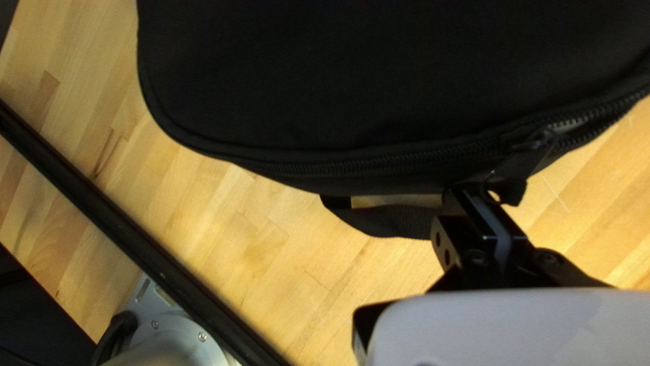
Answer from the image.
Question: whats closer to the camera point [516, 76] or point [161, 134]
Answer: That's point [516, 76].

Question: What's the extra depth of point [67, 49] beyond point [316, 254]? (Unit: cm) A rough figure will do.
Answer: It's 8 centimetres deeper.

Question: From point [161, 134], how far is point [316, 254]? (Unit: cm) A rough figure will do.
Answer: approx 20 centimetres

